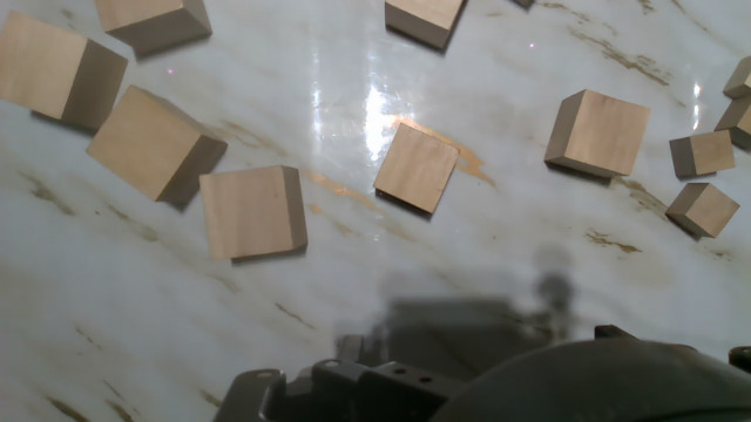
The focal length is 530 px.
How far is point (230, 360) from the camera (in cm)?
43.2
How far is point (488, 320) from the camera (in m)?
0.43
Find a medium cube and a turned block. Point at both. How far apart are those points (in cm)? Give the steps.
Medium cube: at (601, 122), depth ≈ 38.0 cm
Turned block: at (155, 147), depth ≈ 36.8 cm
Difference across the image ≈ 31.4 cm
Depth difference = 38.0 - 36.8 = 1.2 cm
Straight-line distance = √(difference across the image² + depth difference²) = √(31.4² + 1.2²) = 31.4 cm
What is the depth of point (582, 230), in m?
0.43
